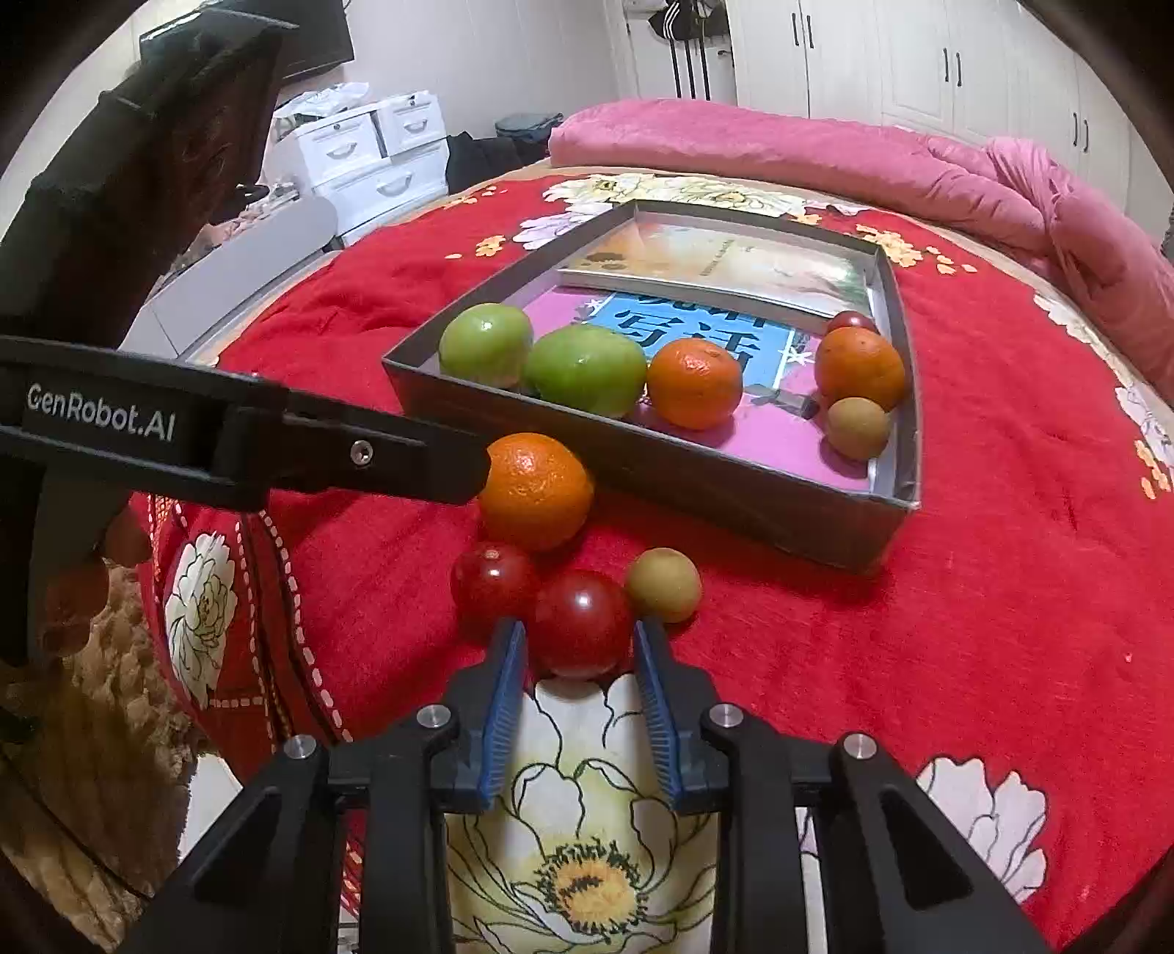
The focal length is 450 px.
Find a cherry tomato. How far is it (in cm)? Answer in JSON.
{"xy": [580, 621], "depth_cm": 12.0}
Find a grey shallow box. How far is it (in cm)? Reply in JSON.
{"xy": [808, 518], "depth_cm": 12.6}
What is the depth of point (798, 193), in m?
0.465
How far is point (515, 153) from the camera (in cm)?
130.6
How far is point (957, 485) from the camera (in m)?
0.140
